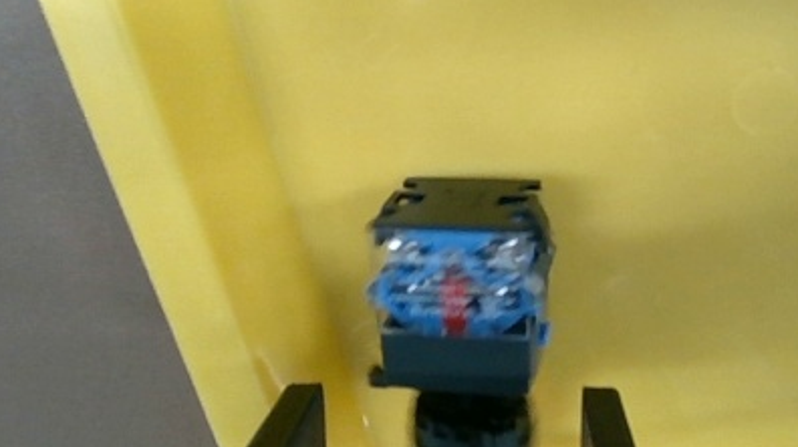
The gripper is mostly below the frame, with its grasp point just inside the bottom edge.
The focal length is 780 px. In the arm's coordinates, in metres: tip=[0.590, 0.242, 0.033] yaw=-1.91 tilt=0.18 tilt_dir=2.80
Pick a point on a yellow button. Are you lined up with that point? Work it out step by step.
Yellow button: pixel (460, 325)
Going straight down, the gripper lands at: (459, 405)
Offset right in the picture ~ 0.001 m
Offset up in the picture ~ 0.021 m
Picture right, in the arm's axes = (cos(yaw), sin(yaw)) = (cos(-1.91), sin(-1.91)) = (-0.333, -0.943)
Picture up, in the arm's axes = (-sin(yaw), cos(yaw)) = (0.943, -0.333)
Move = offset right * picture right + offset up * picture up = 0.001 * (-0.333, -0.943) + 0.021 * (0.943, -0.333) = (0.019, -0.008) m
Goal = tip + move = (0.590, 0.242) + (0.019, -0.008) = (0.609, 0.234) m
Distance to move = sqrt(0.019**2 + (-0.008)**2) = 0.021 m
Lined up (within 0.02 m)? 0.021 >= 0.02, so no
